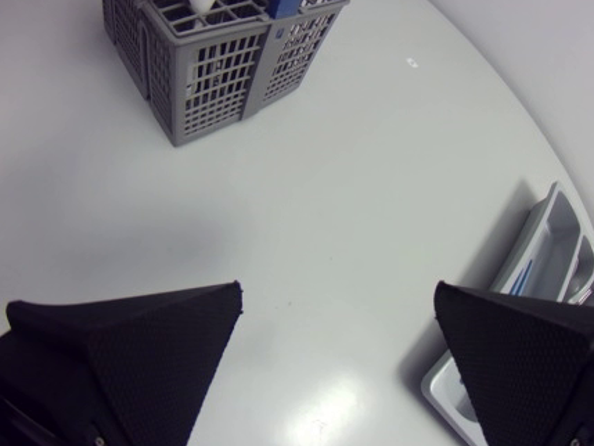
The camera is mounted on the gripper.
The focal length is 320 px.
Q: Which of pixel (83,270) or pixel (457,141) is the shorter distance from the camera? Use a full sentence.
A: Of pixel (457,141) and pixel (83,270), the one nearer the lens is pixel (83,270).
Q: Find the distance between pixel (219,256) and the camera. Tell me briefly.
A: By my estimate, pixel (219,256) is 9.2 inches from the camera.
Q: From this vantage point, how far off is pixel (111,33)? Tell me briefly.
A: In camera coordinates, pixel (111,33) has a depth of 9.8 inches.
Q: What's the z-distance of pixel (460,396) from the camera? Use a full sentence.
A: The estimated depth of pixel (460,396) from the camera is 9.6 inches.
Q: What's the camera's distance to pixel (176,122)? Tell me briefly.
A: The z-distance from the camera to pixel (176,122) is 8.4 inches.
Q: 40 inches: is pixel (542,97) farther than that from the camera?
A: Nope.
